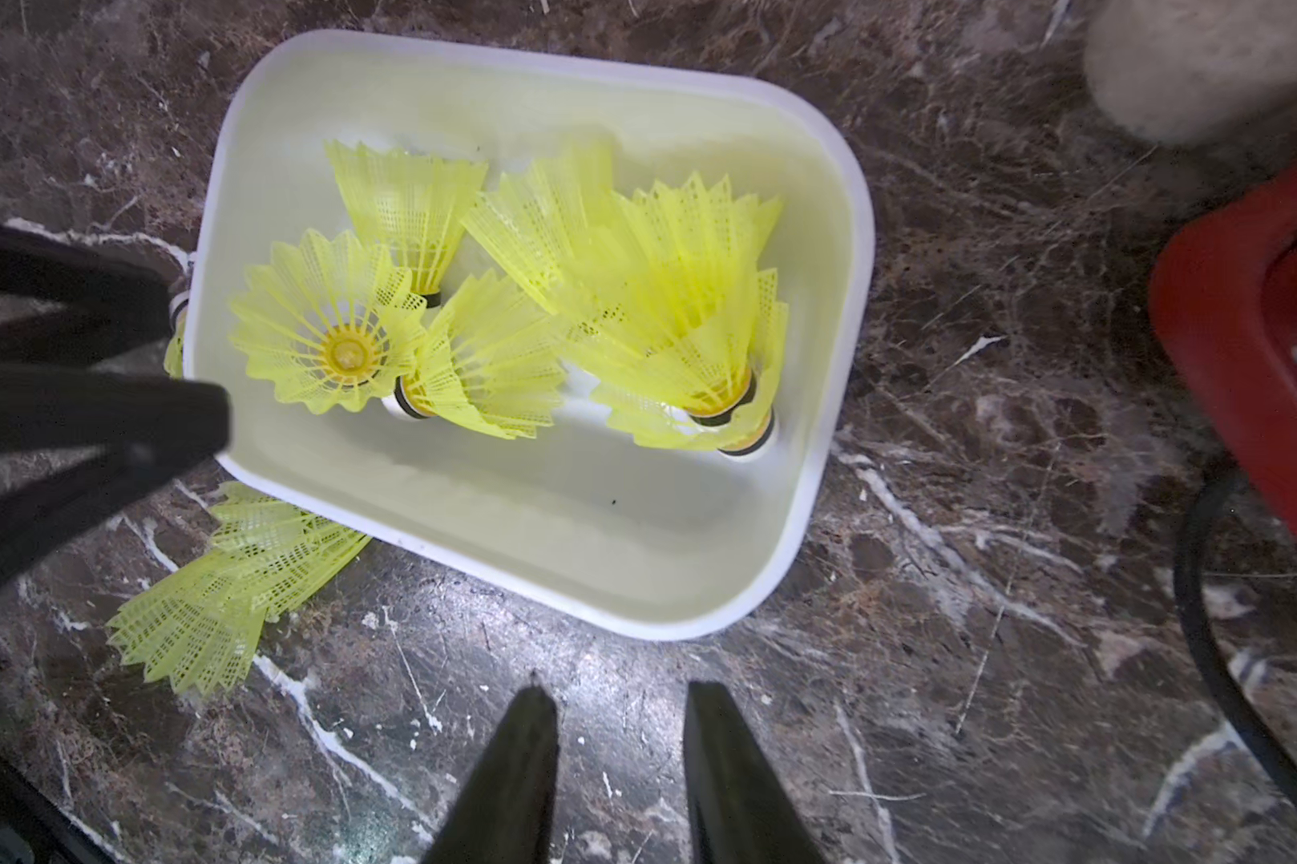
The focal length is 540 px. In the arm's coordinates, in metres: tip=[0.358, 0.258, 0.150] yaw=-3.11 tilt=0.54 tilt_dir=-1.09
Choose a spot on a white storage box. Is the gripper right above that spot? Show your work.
White storage box: pixel (648, 539)
Going straight down, the gripper lands at: (704, 545)
Error right in the picture ≈ -0.024 m
Error up in the picture ≈ 0.000 m
Picture right, in the arm's axes = (cos(yaw), sin(yaw)) = (cos(-3.11), sin(-3.11)) = (-1.000, -0.032)
Picture up, in the arm's axes = (-sin(yaw), cos(yaw)) = (0.032, -1.000)
Move = error right * picture right + error up * picture up = -0.024 * (-1.000, -0.032) + 0.000 * (0.032, -1.000) = (0.024, 0.001) m
Goal = tip + move = (0.358, 0.258) + (0.024, 0.001) = (0.382, 0.259) m
Distance to move = sqrt(0.024^2 + 0.001^2) = 0.024 m
Lined up (within 0.02 m)? 0.024 >= 0.02, so no
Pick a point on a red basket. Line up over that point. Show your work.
Red basket: pixel (1235, 333)
Going straight down, the gripper lands at: (704, 545)
Error right in the picture ≈ 0.155 m
Error up in the picture ≈ 0.071 m
Picture right, in the arm's axes = (cos(yaw), sin(yaw)) = (cos(-3.11), sin(-3.11)) = (-1.000, -0.032)
Picture up, in the arm's axes = (-sin(yaw), cos(yaw)) = (0.032, -1.000)
Move = error right * picture right + error up * picture up = 0.155 * (-1.000, -0.032) + 0.071 * (0.032, -1.000) = (-0.153, -0.076) m
Goal = tip + move = (0.358, 0.258) + (-0.153, -0.076) = (0.205, 0.182) m
Distance to move = sqrt((-0.153)^2 + (-0.076)^2) = 0.171 m
Lined up already (within 0.02 m)? 0.171 >= 0.02, so no
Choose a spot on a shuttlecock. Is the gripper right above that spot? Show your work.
Shuttlecock: pixel (327, 333)
Going straight down, the gripper lands at: (704, 545)
Error right in the picture ≈ -0.146 m
Error up in the picture ≈ 0.079 m
Picture right, in the arm's axes = (cos(yaw), sin(yaw)) = (cos(-3.11), sin(-3.11)) = (-1.000, -0.032)
Picture up, in the arm's axes = (-sin(yaw), cos(yaw)) = (0.032, -1.000)
Move = error right * picture right + error up * picture up = -0.146 * (-1.000, -0.032) + 0.079 * (0.032, -1.000) = (0.149, -0.074) m
Goal = tip + move = (0.358, 0.258) + (0.149, -0.074) = (0.507, 0.184) m
Distance to move = sqrt(0.149^2 + (-0.074)^2) = 0.166 m
Lined up (within 0.02 m)? 0.166 >= 0.02, so no
